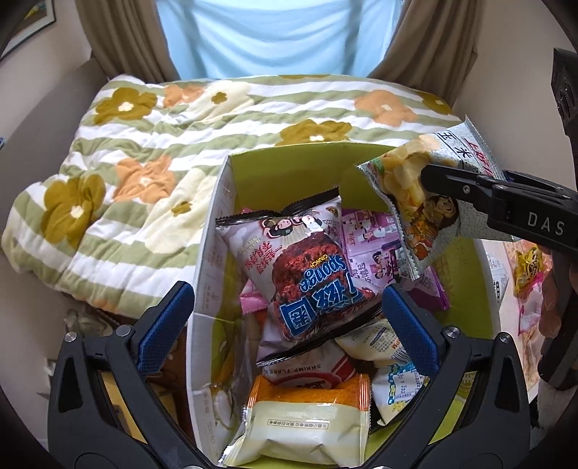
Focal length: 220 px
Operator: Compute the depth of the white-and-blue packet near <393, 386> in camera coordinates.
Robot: Around 14 cm.
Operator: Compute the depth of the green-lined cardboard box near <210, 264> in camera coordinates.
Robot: Around 17 cm.
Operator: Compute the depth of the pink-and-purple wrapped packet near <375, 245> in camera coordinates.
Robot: Around 22 cm.
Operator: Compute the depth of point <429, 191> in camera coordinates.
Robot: Around 13 cm.
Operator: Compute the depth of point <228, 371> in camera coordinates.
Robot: Around 17 cm.
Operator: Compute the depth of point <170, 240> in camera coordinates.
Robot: Around 49 cm.
